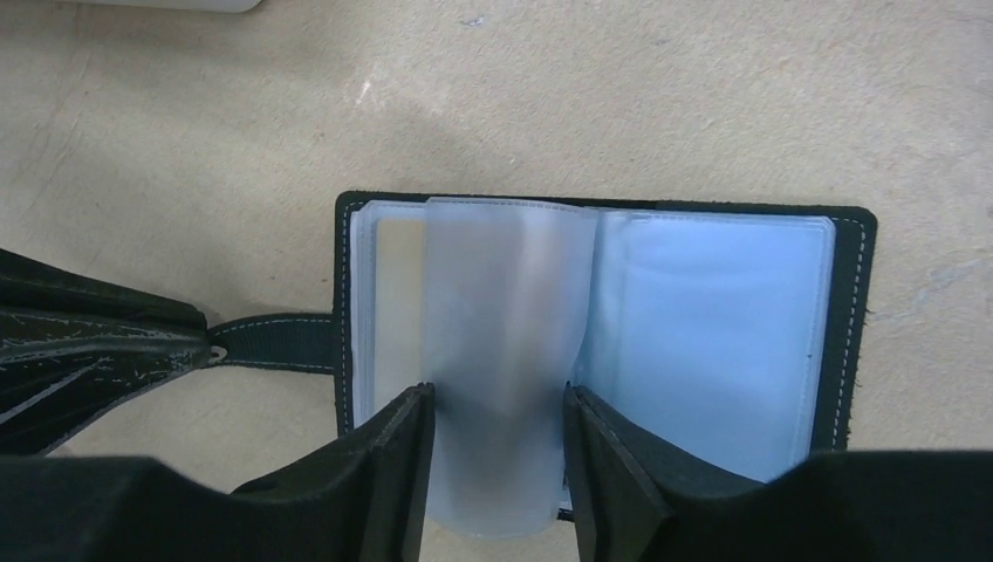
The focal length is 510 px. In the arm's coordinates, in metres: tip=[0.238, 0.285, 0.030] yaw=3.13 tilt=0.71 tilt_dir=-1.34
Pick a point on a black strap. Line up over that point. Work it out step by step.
Black strap: pixel (278, 342)
Where the gripper would land: (499, 378)
Gap right in the picture ≈ -0.083 m
Gap up in the picture ≈ 0.003 m
Picture right, in the arm's axes = (cos(yaw), sin(yaw)) = (cos(3.13), sin(3.13)) = (-1.000, 0.012)
Picture up, in the arm's axes = (-sin(yaw), cos(yaw)) = (-0.012, -1.000)
Move = gap right × picture right + gap up × picture up = -0.083 × (-1.000, 0.012) + 0.003 × (-0.012, -1.000) = (0.083, -0.004) m
New position = tip + move = (0.238, 0.285) + (0.083, -0.004) = (0.321, 0.281) m
Distance to move = √(0.083² + (-0.004)²) = 0.083 m
Already lined up (within 0.02 m)? 0.083 ≥ 0.02, so no
